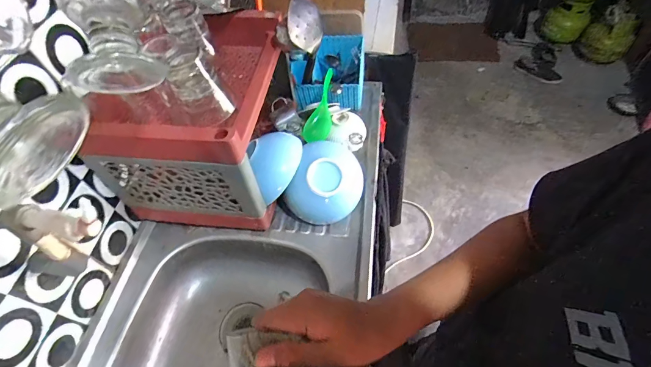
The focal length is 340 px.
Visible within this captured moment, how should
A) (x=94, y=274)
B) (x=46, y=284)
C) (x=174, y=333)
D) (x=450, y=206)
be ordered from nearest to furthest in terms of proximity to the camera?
(x=46, y=284) < (x=94, y=274) < (x=174, y=333) < (x=450, y=206)

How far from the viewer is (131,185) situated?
25.08 inches

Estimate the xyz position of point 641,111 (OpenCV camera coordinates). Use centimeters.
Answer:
(178.6, -40.6, 194.7)

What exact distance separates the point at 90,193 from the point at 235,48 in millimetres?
389

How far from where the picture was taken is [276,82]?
83.6cm

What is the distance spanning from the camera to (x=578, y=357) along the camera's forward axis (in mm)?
229

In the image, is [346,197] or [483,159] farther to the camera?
[483,159]

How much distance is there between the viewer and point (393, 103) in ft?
3.225

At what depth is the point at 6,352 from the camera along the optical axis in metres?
0.499

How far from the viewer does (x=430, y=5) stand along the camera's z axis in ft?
8.255

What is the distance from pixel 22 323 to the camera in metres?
0.521

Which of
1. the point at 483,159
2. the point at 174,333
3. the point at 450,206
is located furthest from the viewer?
the point at 483,159

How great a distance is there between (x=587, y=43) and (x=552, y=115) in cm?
59.0

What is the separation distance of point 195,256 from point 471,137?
5.587 ft

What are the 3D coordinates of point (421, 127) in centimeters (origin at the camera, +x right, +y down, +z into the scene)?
(54.0, -31.4, 193.3)

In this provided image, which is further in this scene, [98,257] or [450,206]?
[450,206]

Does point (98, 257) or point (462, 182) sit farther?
point (462, 182)

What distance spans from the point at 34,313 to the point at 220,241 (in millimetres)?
313

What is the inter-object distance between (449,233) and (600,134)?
104.4cm

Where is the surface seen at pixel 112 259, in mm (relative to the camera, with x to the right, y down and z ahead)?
(-425, 150, 686)

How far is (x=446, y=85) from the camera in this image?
227.9cm

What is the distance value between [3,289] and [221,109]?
1.321 ft

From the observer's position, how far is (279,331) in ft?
0.948
